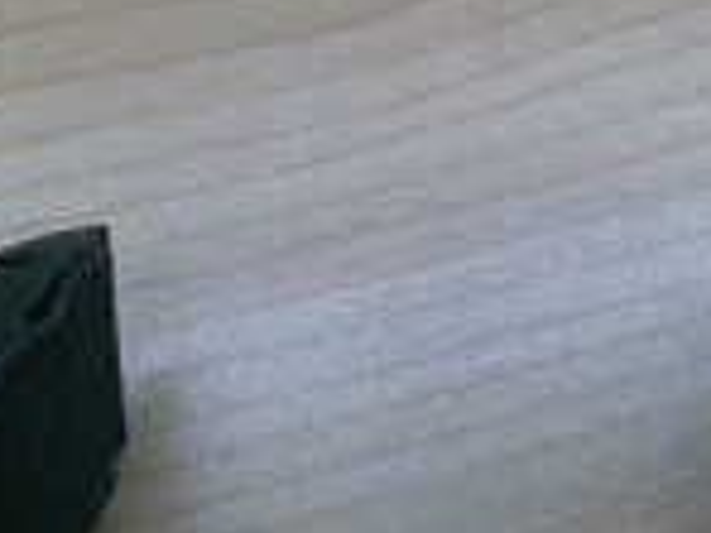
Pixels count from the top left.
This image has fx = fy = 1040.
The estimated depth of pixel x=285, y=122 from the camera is 12cm.
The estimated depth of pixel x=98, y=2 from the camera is 13cm.
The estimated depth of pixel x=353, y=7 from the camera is 13cm.
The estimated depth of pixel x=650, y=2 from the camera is 13cm.
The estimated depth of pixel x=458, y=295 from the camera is 11cm.
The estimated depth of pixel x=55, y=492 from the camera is 8cm.
